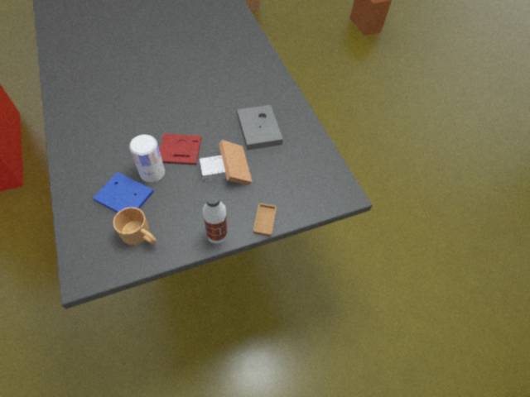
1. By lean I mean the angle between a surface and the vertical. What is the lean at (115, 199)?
90 deg
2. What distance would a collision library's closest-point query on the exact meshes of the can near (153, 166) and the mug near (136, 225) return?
11.5 centimetres
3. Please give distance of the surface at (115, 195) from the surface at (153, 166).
12.6 centimetres
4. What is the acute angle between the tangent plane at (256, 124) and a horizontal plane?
1 deg
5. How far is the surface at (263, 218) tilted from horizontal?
0 deg
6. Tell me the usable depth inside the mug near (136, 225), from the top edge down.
5.6 centimetres
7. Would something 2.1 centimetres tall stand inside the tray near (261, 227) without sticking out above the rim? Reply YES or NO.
NO
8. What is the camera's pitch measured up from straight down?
33 deg
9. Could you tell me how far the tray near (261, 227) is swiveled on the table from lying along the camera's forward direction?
5 deg
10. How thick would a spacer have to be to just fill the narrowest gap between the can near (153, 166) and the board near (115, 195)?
1.5 centimetres
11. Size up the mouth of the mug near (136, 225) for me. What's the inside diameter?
6.7 centimetres
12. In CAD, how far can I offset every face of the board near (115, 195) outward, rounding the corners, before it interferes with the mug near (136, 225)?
0.7 centimetres
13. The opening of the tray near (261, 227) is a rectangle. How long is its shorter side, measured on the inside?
4.0 centimetres
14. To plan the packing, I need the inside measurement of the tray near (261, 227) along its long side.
7.8 centimetres
